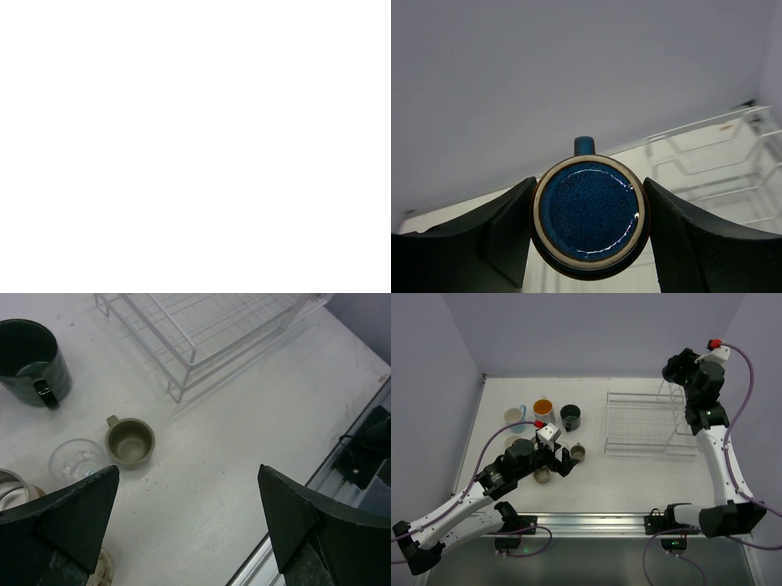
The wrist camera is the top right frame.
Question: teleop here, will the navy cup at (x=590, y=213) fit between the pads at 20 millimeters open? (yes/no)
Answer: No

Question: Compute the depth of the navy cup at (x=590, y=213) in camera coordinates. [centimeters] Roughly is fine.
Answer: 11 centimeters

